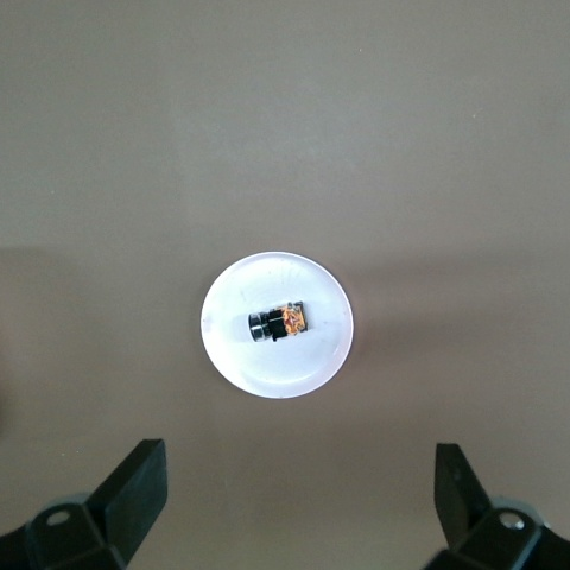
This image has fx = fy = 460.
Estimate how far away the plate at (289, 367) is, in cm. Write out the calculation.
Real size ≈ 18.6 cm
Opposite edges: (201, 324), (353, 324)
Size in pixels = 353 − 201 = 152 px
Depth = focal length × real size ÷ size in pixels = 460 × 18.6 ÷ 152 = 56.3 cm
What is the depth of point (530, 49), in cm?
52.0
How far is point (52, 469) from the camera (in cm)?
61.2
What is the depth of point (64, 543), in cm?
9.8
